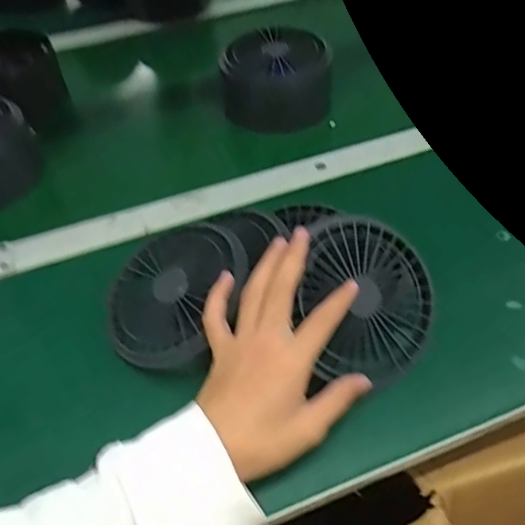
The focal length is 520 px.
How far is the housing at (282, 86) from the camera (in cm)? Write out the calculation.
Endpoints: (220, 78), (331, 78)
True size ≈ 14.0 cm
Apparent size = 331 - 220 = 111 px
Distance from the camera = focal length · true size / apparent size = 520 · 14.0 / 111 = 65.6 cm
